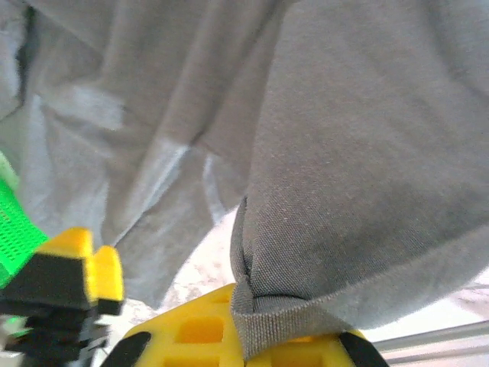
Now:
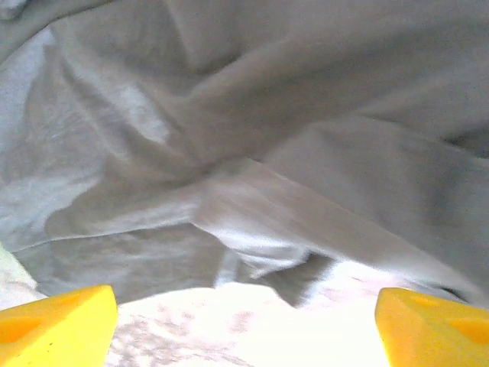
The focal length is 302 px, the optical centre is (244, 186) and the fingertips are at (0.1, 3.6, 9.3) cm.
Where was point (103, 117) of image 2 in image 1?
[85, 132]
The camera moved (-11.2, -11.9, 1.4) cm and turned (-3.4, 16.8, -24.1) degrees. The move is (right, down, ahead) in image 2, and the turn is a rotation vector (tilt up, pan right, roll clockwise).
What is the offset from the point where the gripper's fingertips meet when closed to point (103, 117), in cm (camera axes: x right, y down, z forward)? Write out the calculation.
Same point in image 1: (85, 132)
Lens distortion: small
Without the rotation = (85, 132) rotated by (3.4, -16.8, 24.1) degrees = (-2, 3)
Parallax in y = 3 − 117 = -114 px
Pixels from centre = 3 − 186 = -183 px
Depth = (focal length × move down − pixels from centre × move ahead) ÷ parallax = (302 × (-11.9) − (-183) × 1.4) ÷ (-114) = (-3593.8 − (-256.2)) ÷ (-114) = -3337.6 ÷ (-114) = 29.3 cm
Right of the camera ≈ -13.8 cm
Down from the camera ≈ -6.7 cm
From the fingertips = (right, down, depth) − fingertips = (-13.8, -6.7, 29.3) − (0.1, 3.6, 9.3) = (-13.9, -10.3, 20.0) cm
Between the fingers? no
